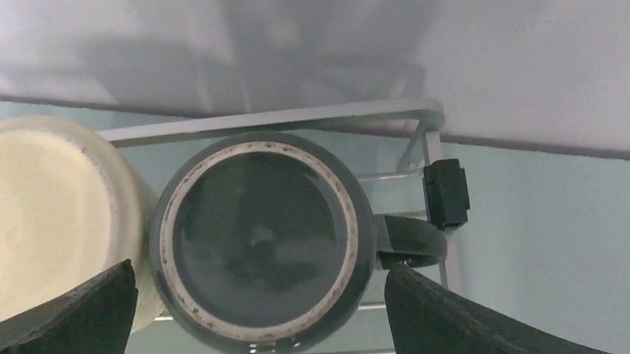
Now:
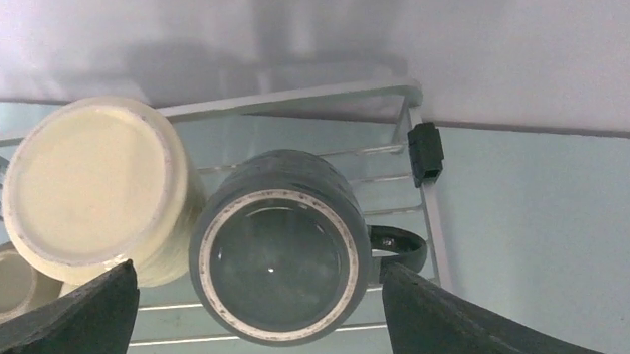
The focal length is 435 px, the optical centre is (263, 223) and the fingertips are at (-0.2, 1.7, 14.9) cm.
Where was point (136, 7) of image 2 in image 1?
out of view
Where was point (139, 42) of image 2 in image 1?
[99, 36]
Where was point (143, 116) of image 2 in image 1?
[84, 148]
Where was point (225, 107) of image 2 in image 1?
[196, 129]
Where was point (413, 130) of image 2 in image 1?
[431, 166]
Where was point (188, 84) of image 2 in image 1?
[161, 87]
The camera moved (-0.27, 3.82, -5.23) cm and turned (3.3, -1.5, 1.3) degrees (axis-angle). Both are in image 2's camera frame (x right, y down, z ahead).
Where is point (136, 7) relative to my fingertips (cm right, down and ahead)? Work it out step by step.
In image 1: out of view, so can't triangulate
Depth by eye: about 27.3 cm
Right of the camera: about -8.1 cm
Down from the camera: about -13.7 cm
From the fingertips = (right, down, depth) - fingertips = (-8.1, -13.7, 27.3) - (-0.2, 1.7, 14.9) = (-7.9, -15.4, 12.4) cm
If I closed now, would that point be between the fingertips? no
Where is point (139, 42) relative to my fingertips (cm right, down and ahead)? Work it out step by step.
In image 1: (99, 36)
Lens distortion: small
With the camera's turn undone = (99, 36) rotated by (-3.3, 1.5, -1.3) degrees = (112, 70)
Parallax in y = 70 - 42 = 28 px
Pixels from centre = 70 - 223 = -153 px
Depth = (focal length * move down - pixels from centre * move ahead) / parallax = (435 * 3.82 - (-153) * (-5.23)) / 28 = (1661.7 - 800.19) / 28 = 861.51 / 28 = 30.8 cm
Right of the camera: about -8.9 cm
Down from the camera: about -12.8 cm
From the fingertips = (right, down, depth) - fingertips = (-8.9, -12.8, 30.8) - (-0.2, 1.7, 14.9) = (-8.7, -14.5, 15.9) cm
If I closed now, would that point be between the fingertips? no
